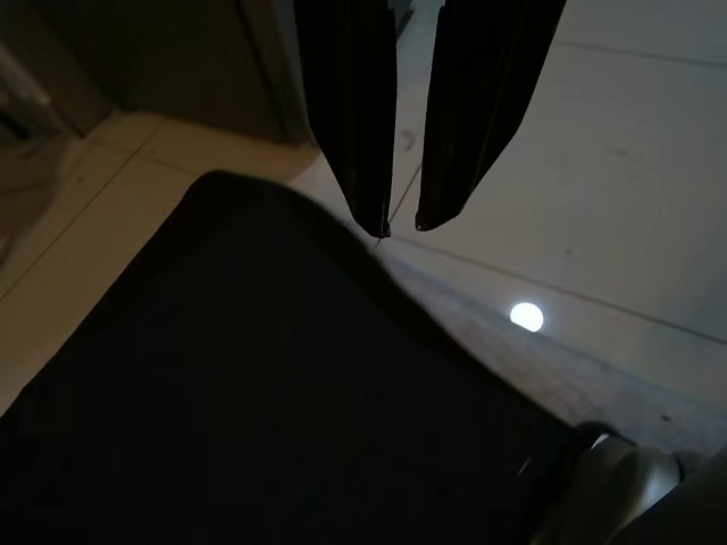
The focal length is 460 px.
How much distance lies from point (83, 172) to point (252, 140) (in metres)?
0.323

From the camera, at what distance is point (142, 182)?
0.832m

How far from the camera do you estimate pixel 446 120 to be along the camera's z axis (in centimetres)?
8.0

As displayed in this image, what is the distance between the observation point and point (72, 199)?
83.8 cm

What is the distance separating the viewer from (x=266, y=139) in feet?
2.765

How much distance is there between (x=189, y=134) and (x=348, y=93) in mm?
885

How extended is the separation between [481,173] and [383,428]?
29.2cm

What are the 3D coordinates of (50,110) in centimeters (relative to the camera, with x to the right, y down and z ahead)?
(-59.9, -29.9, 87.6)

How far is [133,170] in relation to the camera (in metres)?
0.844

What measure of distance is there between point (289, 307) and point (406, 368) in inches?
5.07

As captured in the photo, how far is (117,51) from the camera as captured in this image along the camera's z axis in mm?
820

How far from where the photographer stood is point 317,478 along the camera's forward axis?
0.336 meters

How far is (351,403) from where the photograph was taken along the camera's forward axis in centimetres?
36.1

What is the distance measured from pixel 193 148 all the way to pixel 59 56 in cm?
30.0

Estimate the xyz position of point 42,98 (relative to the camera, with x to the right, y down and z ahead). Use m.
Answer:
(-0.604, -0.318, 0.862)

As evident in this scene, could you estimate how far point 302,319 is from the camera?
0.420m

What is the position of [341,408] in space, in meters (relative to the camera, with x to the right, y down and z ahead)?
(-0.018, 0.111, 0.361)

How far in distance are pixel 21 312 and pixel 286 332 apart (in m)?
0.636
